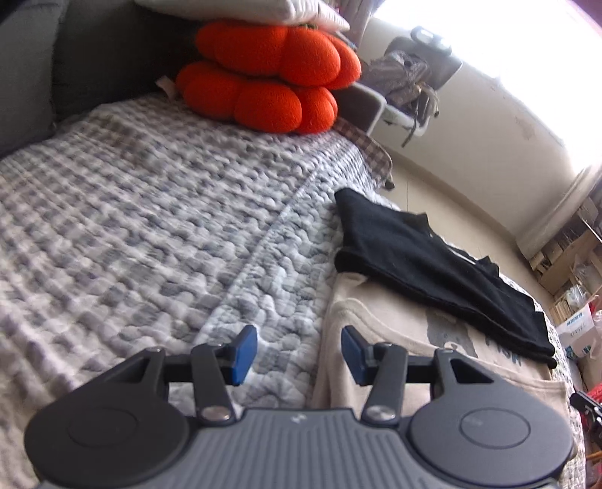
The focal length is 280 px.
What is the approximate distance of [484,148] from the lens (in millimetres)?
1763

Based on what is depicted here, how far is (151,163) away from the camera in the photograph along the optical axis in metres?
0.308

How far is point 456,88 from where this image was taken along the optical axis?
1595 millimetres

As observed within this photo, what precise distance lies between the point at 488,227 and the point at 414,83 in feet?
4.822

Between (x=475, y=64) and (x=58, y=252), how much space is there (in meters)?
2.528

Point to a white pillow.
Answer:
[263,9]

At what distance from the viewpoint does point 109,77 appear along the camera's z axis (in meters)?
0.377

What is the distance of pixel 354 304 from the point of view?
0.202 m

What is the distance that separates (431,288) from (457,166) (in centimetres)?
220.0

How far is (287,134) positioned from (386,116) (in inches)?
38.88

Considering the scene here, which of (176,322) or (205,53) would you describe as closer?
(176,322)

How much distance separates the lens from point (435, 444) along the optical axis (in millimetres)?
48

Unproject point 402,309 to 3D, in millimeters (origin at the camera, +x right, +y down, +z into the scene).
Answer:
(99, 41, 251)

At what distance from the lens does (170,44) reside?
1.457 ft

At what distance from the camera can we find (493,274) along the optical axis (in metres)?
0.373

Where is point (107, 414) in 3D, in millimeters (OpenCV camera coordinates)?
(-48, 38, 51)

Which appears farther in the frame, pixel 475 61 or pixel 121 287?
pixel 475 61

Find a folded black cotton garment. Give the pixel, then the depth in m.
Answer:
(432, 263), 0.297 m

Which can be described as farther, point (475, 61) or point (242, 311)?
point (475, 61)
